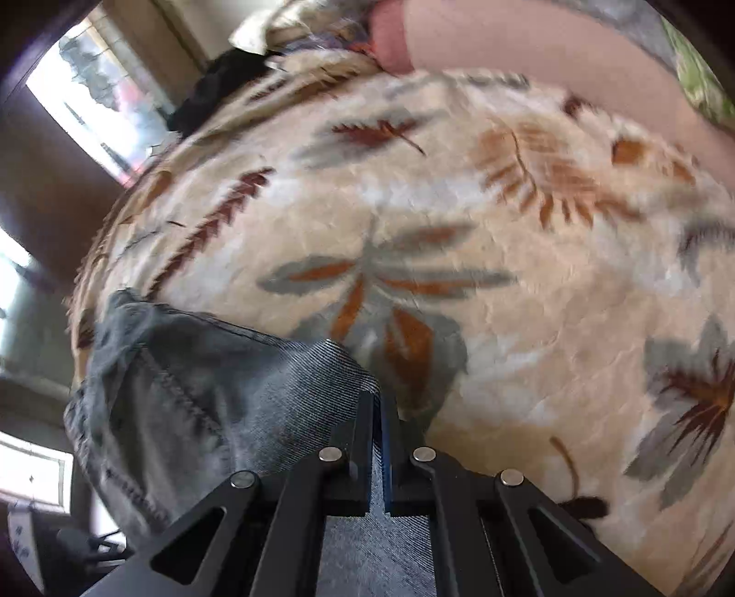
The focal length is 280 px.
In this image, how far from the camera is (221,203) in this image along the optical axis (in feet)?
0.87

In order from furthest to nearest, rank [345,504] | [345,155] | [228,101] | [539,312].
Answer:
[228,101], [345,155], [539,312], [345,504]

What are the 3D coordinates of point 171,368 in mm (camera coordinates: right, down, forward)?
(-131, 29, 148)

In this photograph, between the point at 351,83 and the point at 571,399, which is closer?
the point at 571,399

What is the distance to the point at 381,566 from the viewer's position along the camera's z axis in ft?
0.30

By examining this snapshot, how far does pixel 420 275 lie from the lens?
0.17m

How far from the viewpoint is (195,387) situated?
138mm

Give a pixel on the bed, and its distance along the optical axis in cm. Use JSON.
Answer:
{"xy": [528, 285], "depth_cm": 14.7}

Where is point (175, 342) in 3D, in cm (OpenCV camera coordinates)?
(-13.6, 1.3, 16.0)

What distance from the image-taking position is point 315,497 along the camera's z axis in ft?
0.20

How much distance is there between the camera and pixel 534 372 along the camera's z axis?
0.13 m

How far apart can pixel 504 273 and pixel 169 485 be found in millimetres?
244

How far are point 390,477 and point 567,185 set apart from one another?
23.0 cm

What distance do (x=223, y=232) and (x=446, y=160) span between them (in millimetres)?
218

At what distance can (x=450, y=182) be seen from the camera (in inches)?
7.56

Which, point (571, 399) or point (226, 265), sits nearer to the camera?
point (571, 399)

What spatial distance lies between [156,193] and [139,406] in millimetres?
399

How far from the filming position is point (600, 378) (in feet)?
0.38
